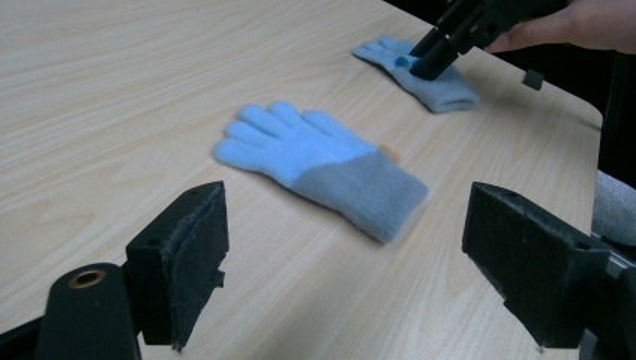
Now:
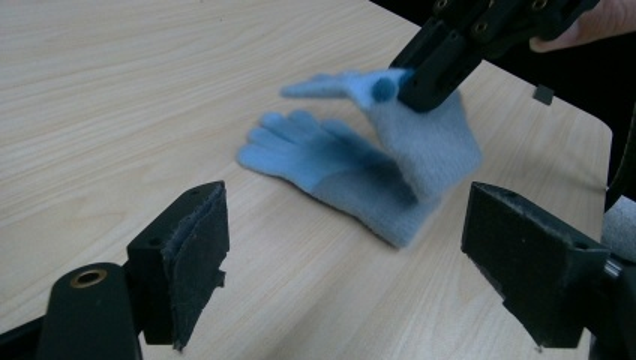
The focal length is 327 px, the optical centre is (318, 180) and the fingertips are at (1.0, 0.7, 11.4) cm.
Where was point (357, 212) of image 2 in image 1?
[340, 207]
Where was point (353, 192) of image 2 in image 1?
[335, 186]
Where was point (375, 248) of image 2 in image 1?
[359, 243]
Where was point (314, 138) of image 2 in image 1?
[295, 130]
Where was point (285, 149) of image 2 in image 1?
[265, 142]
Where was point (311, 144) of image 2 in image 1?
[292, 137]
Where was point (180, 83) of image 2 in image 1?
[154, 76]
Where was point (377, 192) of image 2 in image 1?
[361, 185]
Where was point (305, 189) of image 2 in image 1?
[285, 184]
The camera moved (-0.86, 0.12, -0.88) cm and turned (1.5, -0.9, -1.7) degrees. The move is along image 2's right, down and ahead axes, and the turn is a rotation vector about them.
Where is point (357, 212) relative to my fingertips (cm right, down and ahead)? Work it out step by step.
Same point in image 1: (340, 207)
Lens distortion: small
With the camera's turn undone = (340, 207) rotated by (-1.5, 0.9, 1.7) degrees = (344, 216)
Disparity in x = 344 - 357 = -13 px
Pixels from centre = 344 - 318 = 26 px
Depth = (focal length * move right - pixels from centre * move ahead) / disparity = (327 * (-0.86) - 26 * (-0.88)) / (-13) = (-281.22 - (-22.88)) / (-13) = -258.34 / (-13) = 19.9 cm
Right of the camera = (x - centre x) * depth / focal length = (357 - 318) * 19.9 / 327 = 2.4 cm
Down from the camera = (y - centre y) * depth / focal length = (212 - 180) * 19.9 / 327 = 1.9 cm
From the fingertips = (right, down, depth) - fingertips = (2.4, 1.9, 19.9) - (1.0, 0.7, 11.4) = (1.4, 1.2, 8.5) cm
Between the fingers? no
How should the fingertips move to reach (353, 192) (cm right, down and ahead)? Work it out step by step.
Same point in image 1: (335, 186)
Lens distortion: small
With the camera's turn undone = (335, 186) rotated by (-1.5, 0.9, 1.7) degrees = (340, 195)
Disparity in x = 340 - 353 = -13 px
Pixels from centre = 340 - 318 = 22 px
Depth = (focal length * move right - pixels from centre * move ahead) / disparity = (327 * (-0.86) - 22 * (-0.88)) / (-13) = (-281.22 - (-19.36)) / (-13) = -261.86 / (-13) = 20.1 cm
Right of the camera = (x - centre x) * depth / focal length = (353 - 318) * 20.1 / 327 = 2.2 cm
Down from the camera = (y - centre y) * depth / focal length = (192 - 180) * 20.1 / 327 = 0.7 cm
From the fingertips = (right, down, depth) - fingertips = (2.2, 0.7, 20.1) - (1.0, 0.7, 11.4) = (1.2, 0.0, 8.7) cm
Between the fingers? no
